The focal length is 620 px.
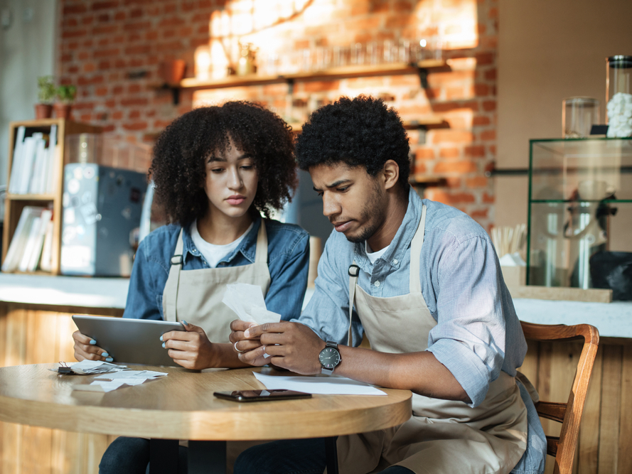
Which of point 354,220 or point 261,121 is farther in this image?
point 261,121

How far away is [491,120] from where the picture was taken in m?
3.85

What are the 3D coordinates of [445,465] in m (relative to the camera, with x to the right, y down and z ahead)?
(0.24, 0.42, 1.14)

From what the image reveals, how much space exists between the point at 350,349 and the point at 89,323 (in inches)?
22.5

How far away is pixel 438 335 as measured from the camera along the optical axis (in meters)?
1.14

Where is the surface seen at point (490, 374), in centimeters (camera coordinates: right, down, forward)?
(31, 24, 110)

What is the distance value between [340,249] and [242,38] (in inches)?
130

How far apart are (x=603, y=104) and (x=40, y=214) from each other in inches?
84.3

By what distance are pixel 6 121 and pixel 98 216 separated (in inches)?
94.3

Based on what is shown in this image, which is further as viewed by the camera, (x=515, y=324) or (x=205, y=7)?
(x=205, y=7)

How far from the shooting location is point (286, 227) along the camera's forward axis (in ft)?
5.69

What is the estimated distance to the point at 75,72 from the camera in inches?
185

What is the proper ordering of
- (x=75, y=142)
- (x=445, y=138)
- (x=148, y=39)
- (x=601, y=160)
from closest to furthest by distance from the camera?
(x=601, y=160), (x=75, y=142), (x=445, y=138), (x=148, y=39)

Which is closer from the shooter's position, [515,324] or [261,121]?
[515,324]

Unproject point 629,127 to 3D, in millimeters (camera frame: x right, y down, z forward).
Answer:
(864, -302, 1726)

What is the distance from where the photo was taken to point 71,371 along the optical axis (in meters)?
1.17

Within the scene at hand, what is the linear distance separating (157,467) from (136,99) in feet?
12.6

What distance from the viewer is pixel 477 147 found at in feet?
12.7

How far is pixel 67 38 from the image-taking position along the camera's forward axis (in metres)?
4.72

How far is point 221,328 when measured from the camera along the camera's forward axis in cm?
163

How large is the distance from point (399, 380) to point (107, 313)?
143cm

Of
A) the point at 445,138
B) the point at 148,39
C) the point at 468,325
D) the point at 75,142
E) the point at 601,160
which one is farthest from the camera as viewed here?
the point at 148,39

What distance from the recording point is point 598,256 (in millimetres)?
1736
